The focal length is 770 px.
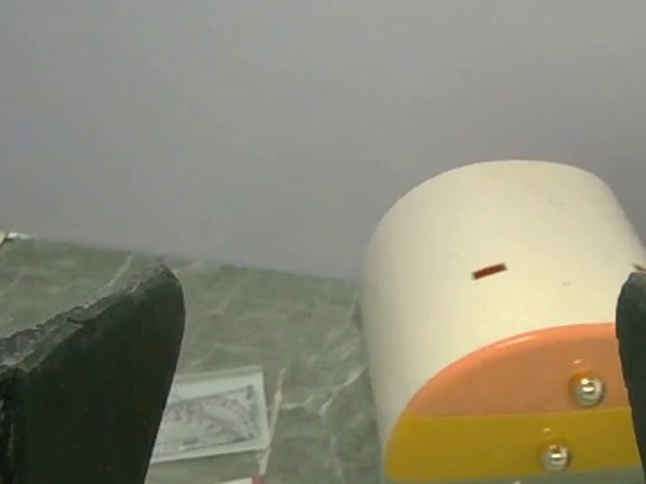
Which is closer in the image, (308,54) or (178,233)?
(308,54)

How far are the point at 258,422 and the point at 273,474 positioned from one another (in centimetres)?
4.7

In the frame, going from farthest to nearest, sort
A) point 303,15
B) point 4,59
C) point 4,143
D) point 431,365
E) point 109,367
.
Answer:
point 4,143 > point 4,59 > point 303,15 > point 431,365 > point 109,367

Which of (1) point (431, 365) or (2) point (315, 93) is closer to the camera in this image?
(1) point (431, 365)

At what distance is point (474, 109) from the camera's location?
0.65 meters

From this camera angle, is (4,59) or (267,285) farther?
(267,285)

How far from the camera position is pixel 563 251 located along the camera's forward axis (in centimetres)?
49.9

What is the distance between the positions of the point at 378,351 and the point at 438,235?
0.317ft

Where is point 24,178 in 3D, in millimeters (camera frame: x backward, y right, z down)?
(-768, -280, -61)

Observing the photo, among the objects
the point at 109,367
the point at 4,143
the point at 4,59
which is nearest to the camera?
the point at 109,367

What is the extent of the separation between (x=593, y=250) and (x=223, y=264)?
41.0 centimetres

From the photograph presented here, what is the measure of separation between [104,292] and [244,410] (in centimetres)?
18.7

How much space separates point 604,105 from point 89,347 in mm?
604

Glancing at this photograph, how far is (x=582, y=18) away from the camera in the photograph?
1.920 feet

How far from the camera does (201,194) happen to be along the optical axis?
2.479 feet

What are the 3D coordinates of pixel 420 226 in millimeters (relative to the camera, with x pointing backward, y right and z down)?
(-551, 72, -11)

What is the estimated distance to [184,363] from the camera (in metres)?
0.71

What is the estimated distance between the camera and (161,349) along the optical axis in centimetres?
14.3

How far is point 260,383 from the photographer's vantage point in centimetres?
70.3

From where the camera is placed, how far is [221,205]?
0.76 metres

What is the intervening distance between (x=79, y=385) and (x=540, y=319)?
384 millimetres

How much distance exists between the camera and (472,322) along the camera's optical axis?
18.63 inches

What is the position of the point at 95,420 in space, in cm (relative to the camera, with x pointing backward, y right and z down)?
(-11.8, -3.2, 2.6)
